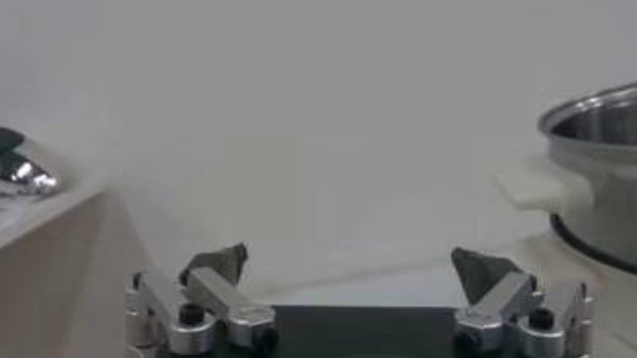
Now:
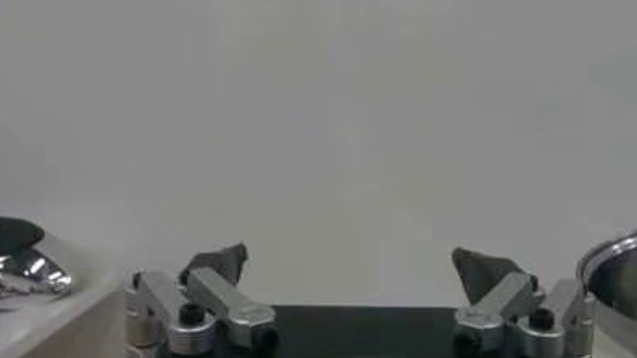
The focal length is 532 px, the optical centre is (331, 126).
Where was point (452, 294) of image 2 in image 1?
[429, 180]
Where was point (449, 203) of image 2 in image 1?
[424, 92]
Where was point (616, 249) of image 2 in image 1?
[581, 106]
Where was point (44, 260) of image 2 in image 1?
[28, 164]
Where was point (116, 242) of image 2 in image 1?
[98, 146]
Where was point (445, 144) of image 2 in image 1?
[419, 32]
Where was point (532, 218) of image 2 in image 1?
[507, 102]
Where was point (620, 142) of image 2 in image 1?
[592, 23]
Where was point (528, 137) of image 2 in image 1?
[501, 22]
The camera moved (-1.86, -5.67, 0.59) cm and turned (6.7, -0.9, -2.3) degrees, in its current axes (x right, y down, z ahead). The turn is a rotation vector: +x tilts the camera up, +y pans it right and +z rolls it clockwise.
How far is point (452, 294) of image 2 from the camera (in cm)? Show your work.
Match in image 1: (429, 180)
Lens distortion: small
With the camera's turn undone = (429, 180) rotated by (-6.7, 0.9, 2.3) degrees = (436, 248)
Parallax in y = 248 − 294 = -46 px
Pixels from centre = 248 − 126 = 122 px
Depth = (focal length × move down − pixels from centre × move ahead) ÷ parallax = (532 × (-5.67) − 122 × 0.59) ÷ (-46) = (-3016.44 − 71.98) ÷ (-46) = -3088.42 ÷ (-46) = 67.1 cm
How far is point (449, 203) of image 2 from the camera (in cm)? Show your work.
Match in image 1: (424, 92)
Lens distortion: small
With the camera's turn undone = (424, 92) rotated by (-6.7, 0.9, 2.3) degrees = (433, 158)
Parallax in y = 158 − 203 = -45 px
Pixels from centre = 158 − 126 = 32 px
Depth = (focal length × move down − pixels from centre × move ahead) ÷ parallax = (532 × (-5.67) − 32 × 0.59) ÷ (-45) = (-3016.44 − 18.88) ÷ (-45) = -3035.32 ÷ (-45) = 67.5 cm
